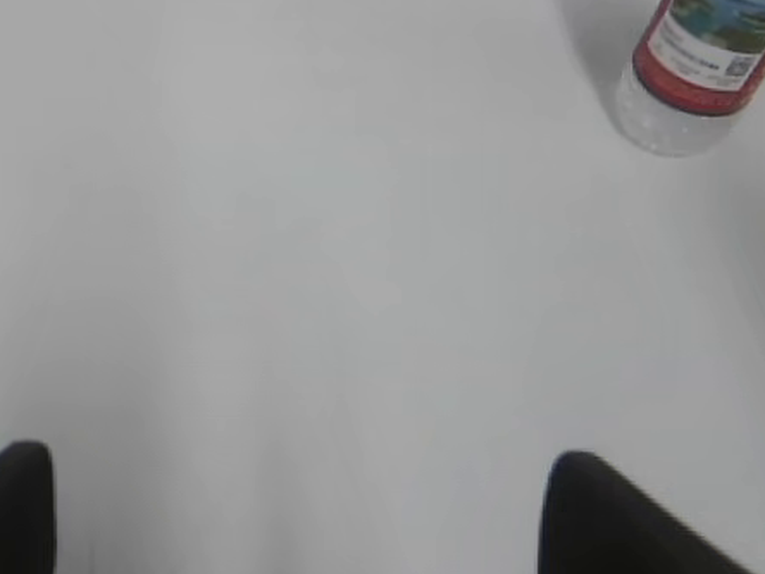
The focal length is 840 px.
From the wrist cam's point of view, where is the bottle at (717, 33) relative to the gripper's aim, horizontally and vertically?

right: 7.3 inches, up: 1.2 inches

